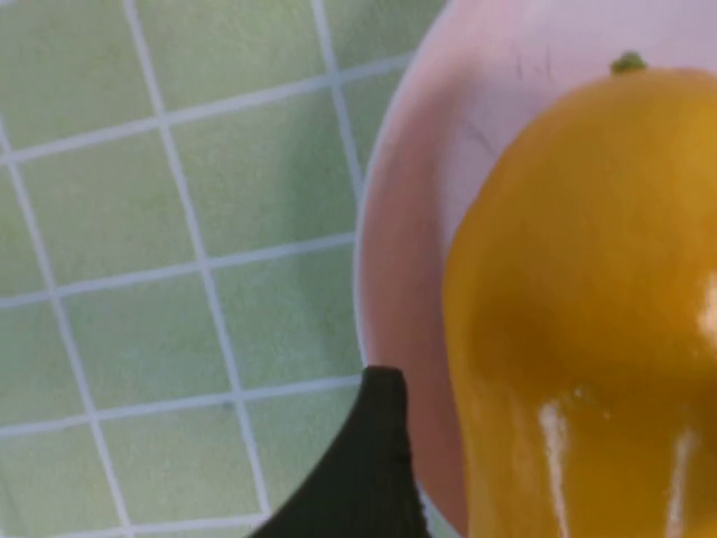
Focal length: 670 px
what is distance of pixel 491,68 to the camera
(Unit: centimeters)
roughly 16.0 cm
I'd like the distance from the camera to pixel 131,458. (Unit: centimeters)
roughly 21.2 cm
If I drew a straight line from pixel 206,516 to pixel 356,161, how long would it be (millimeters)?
roughly 119 mm
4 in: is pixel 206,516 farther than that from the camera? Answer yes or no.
yes
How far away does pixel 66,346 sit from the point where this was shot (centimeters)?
roughly 20.7 cm
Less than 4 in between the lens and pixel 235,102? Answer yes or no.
no
